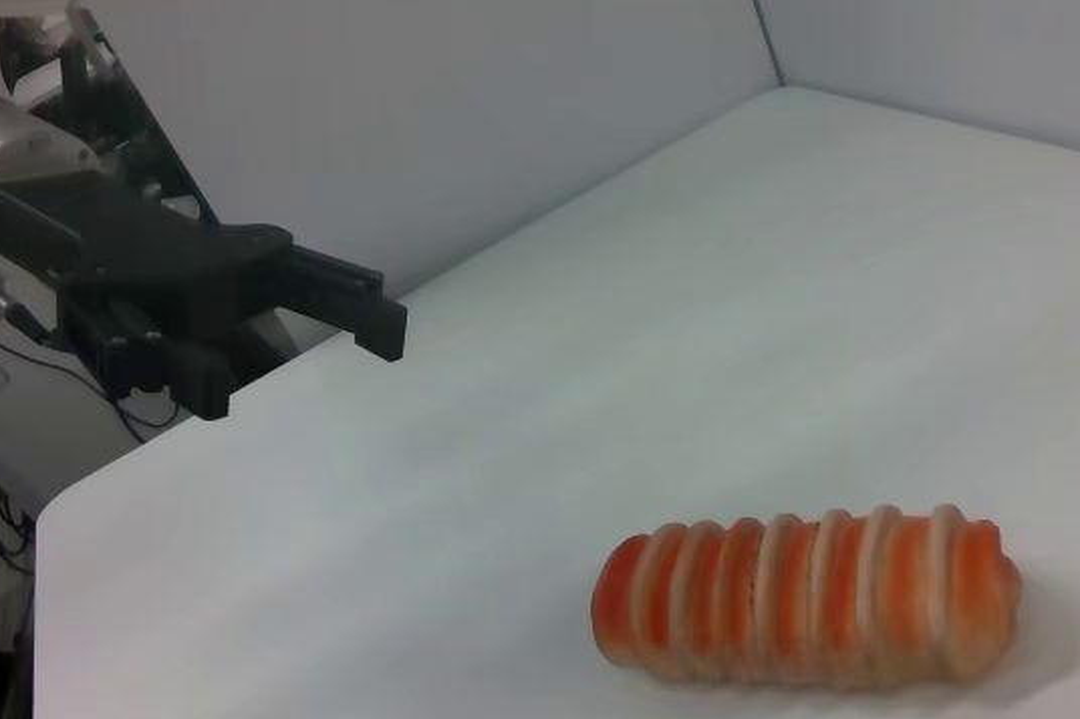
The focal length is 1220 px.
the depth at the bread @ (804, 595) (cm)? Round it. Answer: 39 cm or so.
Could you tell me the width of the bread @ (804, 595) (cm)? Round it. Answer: 6 cm
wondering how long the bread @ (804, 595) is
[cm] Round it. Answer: I make the bread @ (804, 595) about 15 cm.
